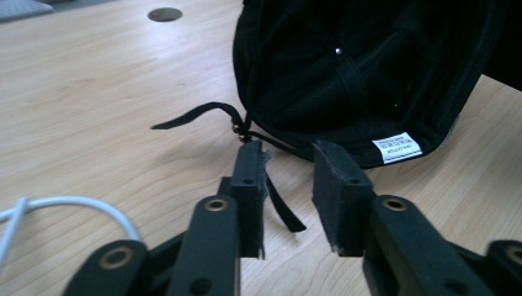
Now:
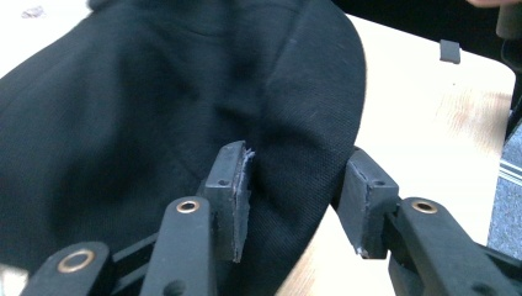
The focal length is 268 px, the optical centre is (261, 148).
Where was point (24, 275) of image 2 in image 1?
hidden
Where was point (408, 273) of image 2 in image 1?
on the gripper
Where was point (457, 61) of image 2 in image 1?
out of view
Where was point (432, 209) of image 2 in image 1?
on the gripper
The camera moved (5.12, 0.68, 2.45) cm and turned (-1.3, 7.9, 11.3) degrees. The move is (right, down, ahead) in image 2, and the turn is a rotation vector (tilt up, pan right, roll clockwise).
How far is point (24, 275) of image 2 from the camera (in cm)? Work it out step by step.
Same point in image 1: hidden, so can't triangulate
Estimated depth: about 13.0 cm
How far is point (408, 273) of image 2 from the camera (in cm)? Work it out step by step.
Same point in image 1: it moves with the camera, so can't triangulate
Estimated depth: about 6.2 cm
